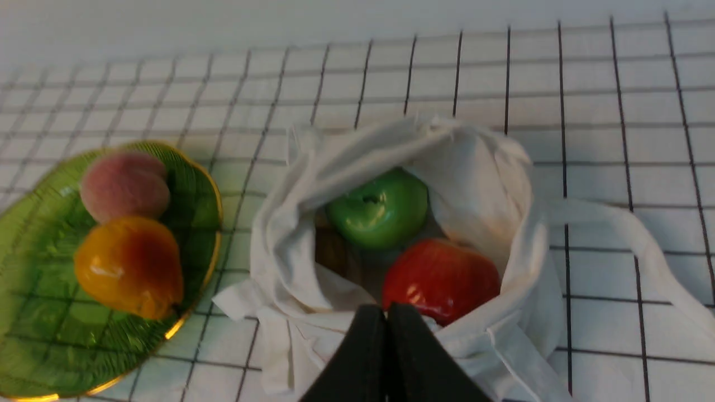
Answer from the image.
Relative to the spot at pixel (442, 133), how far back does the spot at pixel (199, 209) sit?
10.4 cm.
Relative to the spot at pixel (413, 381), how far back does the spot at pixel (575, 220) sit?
32.5 cm.
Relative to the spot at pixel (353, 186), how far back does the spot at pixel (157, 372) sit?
7.1 cm.
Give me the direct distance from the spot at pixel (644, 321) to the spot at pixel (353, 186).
23.0 cm.
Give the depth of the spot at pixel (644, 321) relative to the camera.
36.6 cm.
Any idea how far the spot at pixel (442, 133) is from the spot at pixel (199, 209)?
24.2 cm.
